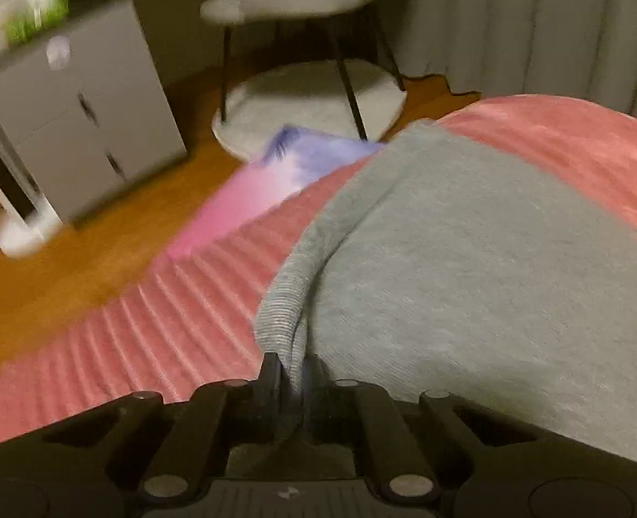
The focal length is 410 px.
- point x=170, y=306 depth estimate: 20.4 cm.
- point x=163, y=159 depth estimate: 112.1 cm.
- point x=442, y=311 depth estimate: 16.2 cm.
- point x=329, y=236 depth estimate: 19.2 cm.
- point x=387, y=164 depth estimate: 22.2 cm.
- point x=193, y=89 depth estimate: 131.4 cm.
